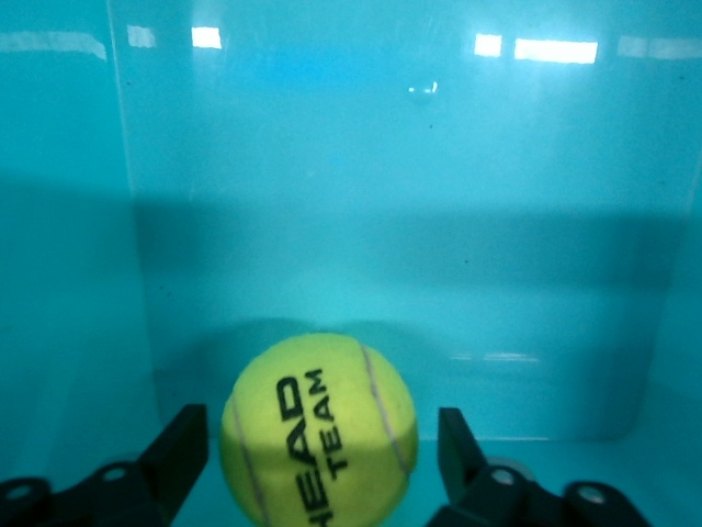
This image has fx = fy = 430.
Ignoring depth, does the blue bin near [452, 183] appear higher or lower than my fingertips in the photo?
higher
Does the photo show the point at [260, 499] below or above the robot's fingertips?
below
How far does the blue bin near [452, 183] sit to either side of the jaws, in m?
right by 0.049 metres
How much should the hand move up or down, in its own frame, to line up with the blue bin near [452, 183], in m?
up by 0.090 metres
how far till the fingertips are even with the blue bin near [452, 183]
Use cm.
roughly 0.9 centimetres
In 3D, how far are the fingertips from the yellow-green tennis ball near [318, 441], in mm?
roughly 37 millimetres
